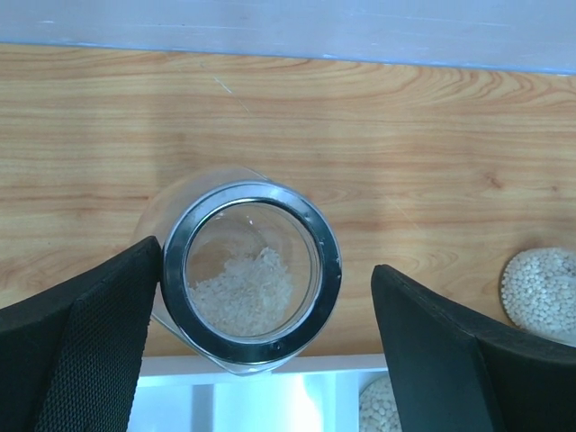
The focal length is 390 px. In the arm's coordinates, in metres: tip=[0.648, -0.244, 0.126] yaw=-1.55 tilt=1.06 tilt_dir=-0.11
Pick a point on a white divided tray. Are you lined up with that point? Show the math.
White divided tray: pixel (193, 398)
Where the gripper would land if it went straight down: (266, 268)
Gap right in the image ≈ -0.024 m
Gap up in the image ≈ -0.074 m
Image right, in the arm's axes = (cos(yaw), sin(yaw)) = (cos(-1.55), sin(-1.55)) = (0.021, -1.000)
Image up, in the arm's axes = (-sin(yaw), cos(yaw)) = (1.000, 0.021)
Move = gap right * image right + gap up * image up = -0.024 * (0.021, -1.000) + (-0.074) * (1.000, 0.021) = (-0.075, 0.022) m
New position = tip + move = (0.648, -0.244) + (-0.075, 0.022) = (0.573, -0.222) m
Distance to move = sqrt((-0.075)^2 + 0.022^2) = 0.078 m
Lined up (within 0.02 m)? 0.078 >= 0.02, so no
